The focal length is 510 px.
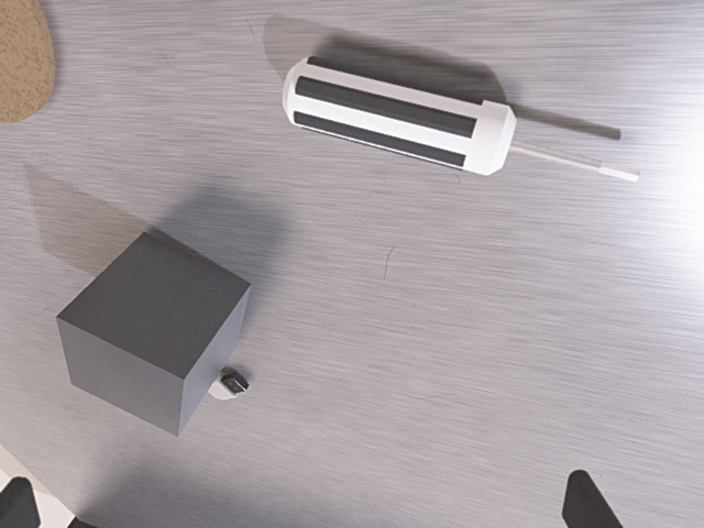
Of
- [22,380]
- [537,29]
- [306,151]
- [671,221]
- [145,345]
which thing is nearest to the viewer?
[537,29]

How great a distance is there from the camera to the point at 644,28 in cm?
12.3

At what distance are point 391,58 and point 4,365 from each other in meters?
0.422

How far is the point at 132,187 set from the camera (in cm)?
22.2

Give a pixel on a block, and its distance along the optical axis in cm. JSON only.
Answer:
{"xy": [153, 331], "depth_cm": 20.8}

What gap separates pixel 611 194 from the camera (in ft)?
0.500

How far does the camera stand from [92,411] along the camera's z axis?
0.417m

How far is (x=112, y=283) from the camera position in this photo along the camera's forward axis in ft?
0.712

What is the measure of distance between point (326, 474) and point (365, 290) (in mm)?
187

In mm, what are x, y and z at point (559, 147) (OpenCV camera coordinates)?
(60, -34, 149)

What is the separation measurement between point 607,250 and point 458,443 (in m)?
0.145

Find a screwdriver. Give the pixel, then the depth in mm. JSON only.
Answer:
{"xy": [415, 119], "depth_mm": 136}

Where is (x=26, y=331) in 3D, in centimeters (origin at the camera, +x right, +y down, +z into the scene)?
(-22.8, 4.7, 35.7)

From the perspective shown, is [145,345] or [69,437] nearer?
[145,345]

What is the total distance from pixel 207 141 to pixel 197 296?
0.071 m

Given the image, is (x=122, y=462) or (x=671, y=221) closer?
(x=671, y=221)

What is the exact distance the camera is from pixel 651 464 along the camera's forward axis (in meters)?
0.227

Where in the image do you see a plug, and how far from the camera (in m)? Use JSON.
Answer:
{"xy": [228, 386], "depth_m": 0.298}

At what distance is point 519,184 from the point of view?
160 millimetres

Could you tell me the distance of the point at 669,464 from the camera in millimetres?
223
